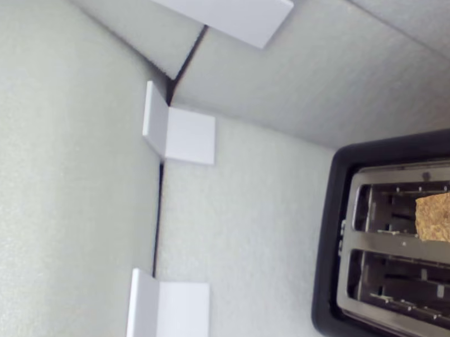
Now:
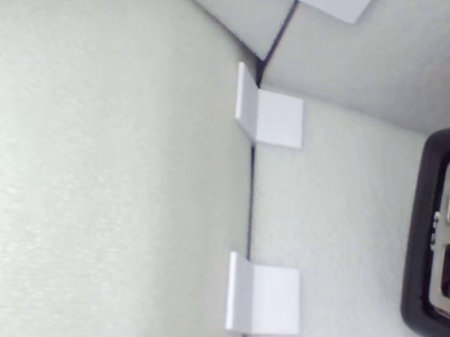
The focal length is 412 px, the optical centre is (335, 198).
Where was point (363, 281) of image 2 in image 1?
[277, 292]
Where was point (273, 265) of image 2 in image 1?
[181, 281]
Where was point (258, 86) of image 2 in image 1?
[168, 104]
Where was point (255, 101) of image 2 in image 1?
[165, 118]
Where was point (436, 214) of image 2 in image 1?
[343, 222]
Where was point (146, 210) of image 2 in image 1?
[39, 226]
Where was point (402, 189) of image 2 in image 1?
[315, 202]
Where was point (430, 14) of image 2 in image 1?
[330, 39]
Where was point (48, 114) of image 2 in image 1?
out of view
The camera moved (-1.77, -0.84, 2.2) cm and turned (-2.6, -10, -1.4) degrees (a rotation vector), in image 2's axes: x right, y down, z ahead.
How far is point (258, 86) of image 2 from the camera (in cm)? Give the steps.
Same point in image 1: (168, 104)
Lens distortion: small
Without the rotation = (168, 104) rotated by (2.6, 10, 1.4) degrees = (248, 86)
Shift in x = 248 − 258 = -10 px
Pixels from centre = 248 − 335 = -87 px
Depth = (focal length × move right − pixels from centre × move ahead) ÷ shift = (412 × (-1.77) − (-87) × 2.2) ÷ (-10) = (-729.24 − (-191.4)) ÷ (-10) = -537.84 ÷ (-10) = 53.8 cm
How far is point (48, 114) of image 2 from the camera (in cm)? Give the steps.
Same point in image 1: out of view, so can't triangulate
Estimated depth ≈ 26.7 cm
